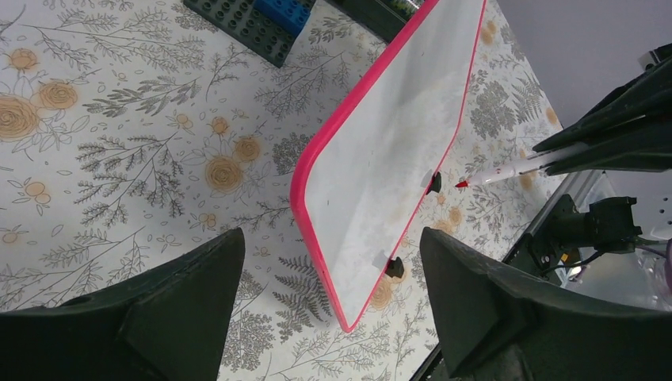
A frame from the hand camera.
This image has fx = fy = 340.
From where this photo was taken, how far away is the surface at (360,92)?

18.5 cm

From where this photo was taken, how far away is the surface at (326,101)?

45.5 cm

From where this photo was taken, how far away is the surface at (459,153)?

57.1 cm

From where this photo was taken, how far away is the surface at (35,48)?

30.6 cm

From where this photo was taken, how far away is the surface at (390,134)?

25.3 cm

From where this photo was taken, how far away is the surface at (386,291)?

43.9 cm

